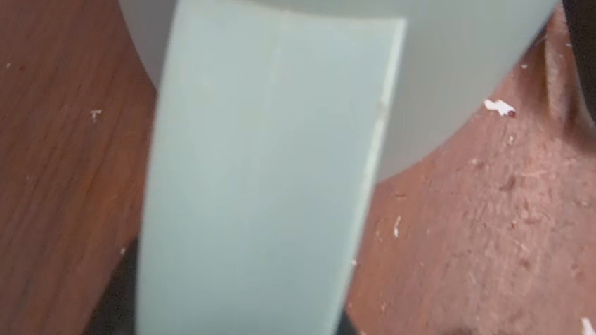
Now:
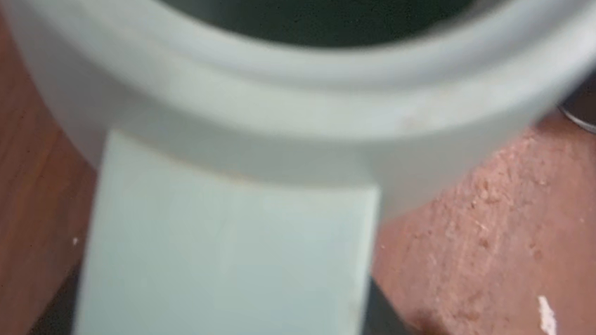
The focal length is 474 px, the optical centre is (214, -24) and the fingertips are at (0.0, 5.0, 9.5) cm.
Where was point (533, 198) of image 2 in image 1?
[575, 219]
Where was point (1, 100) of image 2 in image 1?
[52, 115]
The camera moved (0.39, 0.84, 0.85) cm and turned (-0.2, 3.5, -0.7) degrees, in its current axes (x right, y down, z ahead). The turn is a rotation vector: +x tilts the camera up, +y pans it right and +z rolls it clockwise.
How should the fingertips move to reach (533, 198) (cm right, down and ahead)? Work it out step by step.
In image 1: (575, 219)
Lens distortion: small, but non-square pixels can throw off triangulation
Depth by eye ≈ 17.8 cm
Right of the camera ≈ 12.0 cm
Down from the camera ≈ 7.8 cm
From the fingertips = (right, down, depth) - fingertips = (12.0, 7.8, 17.8) - (0.0, 5.0, 9.5) = (12.0, 2.8, 8.3) cm
Would the fingertips close on that exact spot? no
